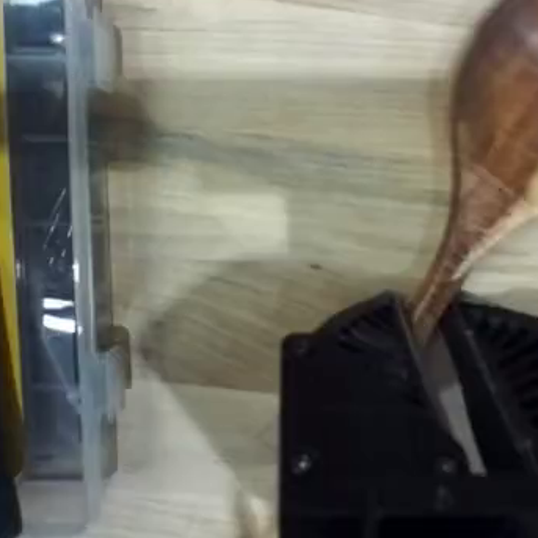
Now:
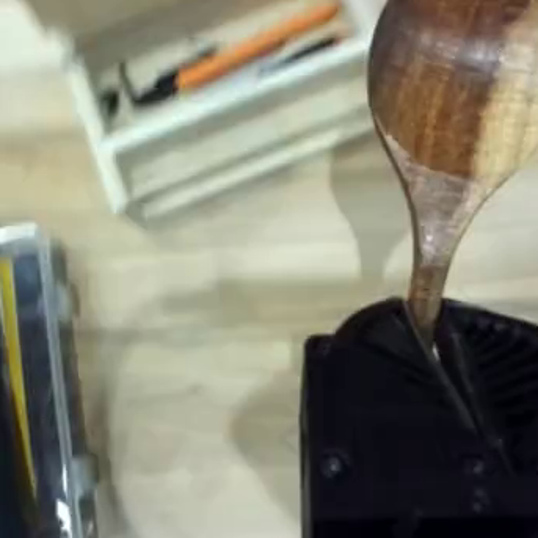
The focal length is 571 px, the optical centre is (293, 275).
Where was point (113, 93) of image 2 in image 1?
out of view
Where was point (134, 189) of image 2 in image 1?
out of view
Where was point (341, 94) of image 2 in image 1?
out of view
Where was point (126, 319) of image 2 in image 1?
[206, 116]
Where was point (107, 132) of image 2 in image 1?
out of view
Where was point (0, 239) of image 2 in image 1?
out of view
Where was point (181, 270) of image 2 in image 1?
[321, 44]
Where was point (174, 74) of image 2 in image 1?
out of view
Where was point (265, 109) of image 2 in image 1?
out of view
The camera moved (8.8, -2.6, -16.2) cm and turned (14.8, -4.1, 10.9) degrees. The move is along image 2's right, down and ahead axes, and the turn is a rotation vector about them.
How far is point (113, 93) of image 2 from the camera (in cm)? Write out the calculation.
In image 1: out of view, so can't triangulate
Depth: about 38.3 cm
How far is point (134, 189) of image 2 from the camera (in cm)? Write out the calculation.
In image 1: out of view, so can't triangulate
Depth: about 36.4 cm
